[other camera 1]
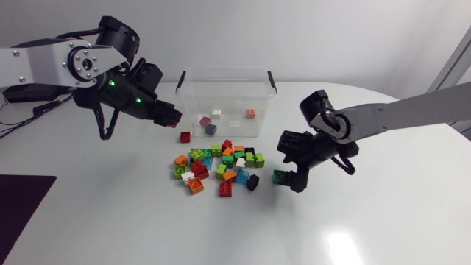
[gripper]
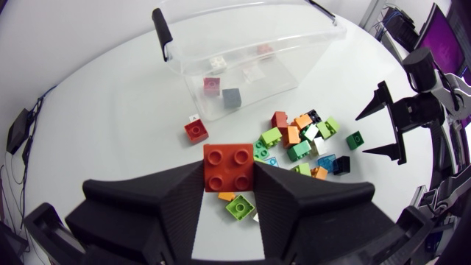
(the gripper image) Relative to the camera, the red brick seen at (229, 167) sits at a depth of 99 mm.
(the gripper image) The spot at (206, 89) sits 209 mm from the camera.
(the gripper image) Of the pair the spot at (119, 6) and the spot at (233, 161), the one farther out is the spot at (119, 6).
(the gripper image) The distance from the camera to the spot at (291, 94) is 343 mm.
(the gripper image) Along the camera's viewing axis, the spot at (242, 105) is 311 mm out.
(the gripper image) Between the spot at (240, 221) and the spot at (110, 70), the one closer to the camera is the spot at (240, 221).
